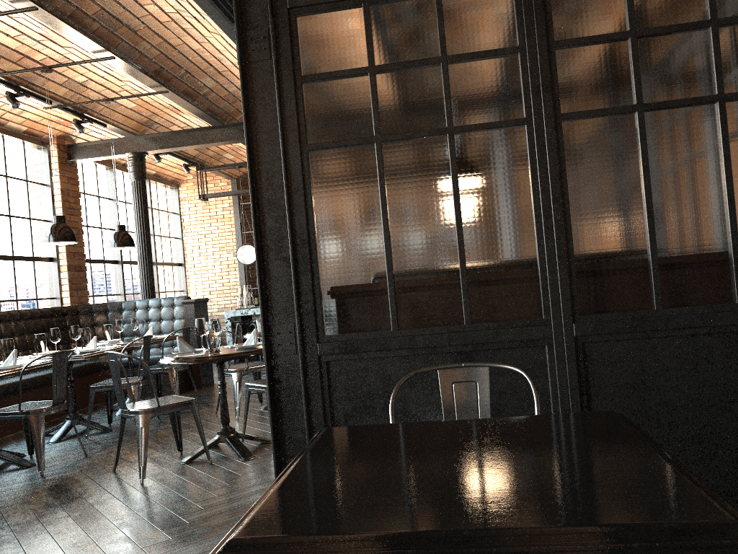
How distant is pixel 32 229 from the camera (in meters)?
8.54

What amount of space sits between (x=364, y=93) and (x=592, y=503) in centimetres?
211

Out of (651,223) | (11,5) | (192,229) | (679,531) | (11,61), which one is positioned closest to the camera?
(679,531)

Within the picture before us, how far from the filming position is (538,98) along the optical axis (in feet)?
8.66

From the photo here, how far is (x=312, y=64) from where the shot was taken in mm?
2796

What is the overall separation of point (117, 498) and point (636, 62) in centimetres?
363

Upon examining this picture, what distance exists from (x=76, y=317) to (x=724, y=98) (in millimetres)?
7689

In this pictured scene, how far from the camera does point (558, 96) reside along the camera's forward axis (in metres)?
2.64

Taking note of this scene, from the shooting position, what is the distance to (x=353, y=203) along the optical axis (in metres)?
2.77

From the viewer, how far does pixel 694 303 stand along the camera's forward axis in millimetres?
2579

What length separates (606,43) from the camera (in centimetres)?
262

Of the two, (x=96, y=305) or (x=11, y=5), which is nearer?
(x=11, y=5)

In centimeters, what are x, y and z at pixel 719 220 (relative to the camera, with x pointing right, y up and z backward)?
(141, 23, -257)

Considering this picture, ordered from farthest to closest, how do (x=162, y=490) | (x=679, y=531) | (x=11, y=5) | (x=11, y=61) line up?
(x=11, y=61) > (x=11, y=5) > (x=162, y=490) > (x=679, y=531)

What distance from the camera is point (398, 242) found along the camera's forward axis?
9.01 feet

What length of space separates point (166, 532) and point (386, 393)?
141 cm

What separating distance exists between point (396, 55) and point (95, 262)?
8427mm

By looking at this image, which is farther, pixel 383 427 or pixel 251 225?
pixel 251 225

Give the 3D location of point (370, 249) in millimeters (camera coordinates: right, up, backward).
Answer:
(5, 120, -2763)

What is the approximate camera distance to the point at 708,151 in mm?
2572

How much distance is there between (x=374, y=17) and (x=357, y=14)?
7 centimetres

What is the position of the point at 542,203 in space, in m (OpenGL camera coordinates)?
(0.72, 0.30, -2.64)

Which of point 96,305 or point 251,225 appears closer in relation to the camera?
point 96,305
